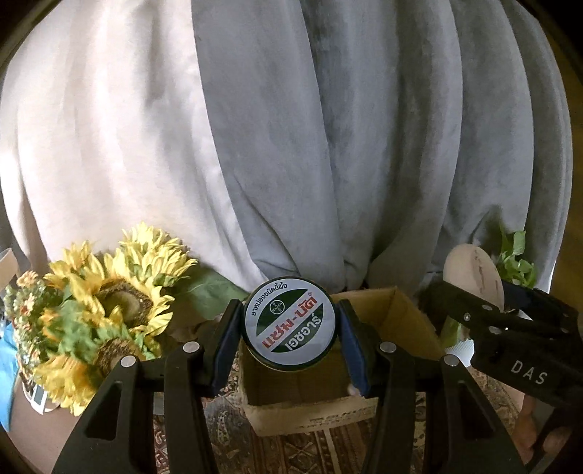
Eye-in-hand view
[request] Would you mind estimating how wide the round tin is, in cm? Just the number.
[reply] 4.5
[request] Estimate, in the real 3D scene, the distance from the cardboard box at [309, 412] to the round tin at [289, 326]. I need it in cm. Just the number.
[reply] 14.7
